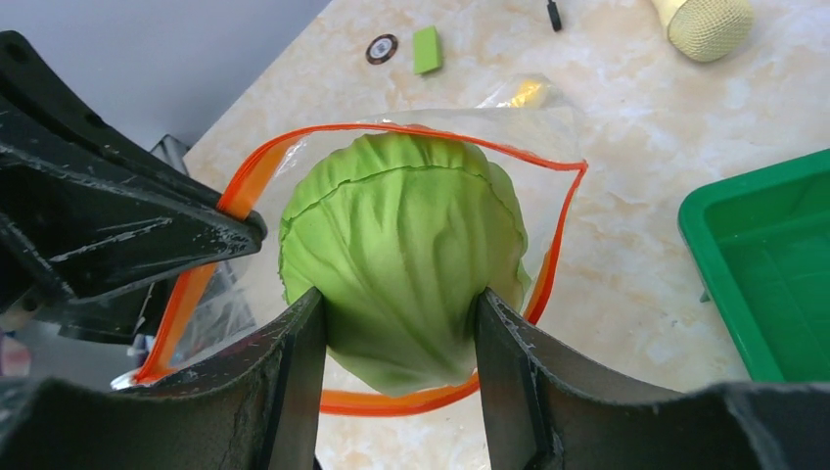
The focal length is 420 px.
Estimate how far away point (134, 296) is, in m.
0.341
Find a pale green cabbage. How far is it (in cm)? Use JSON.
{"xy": [401, 246], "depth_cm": 12.0}
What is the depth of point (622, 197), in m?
0.302
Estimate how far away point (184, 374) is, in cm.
7.7
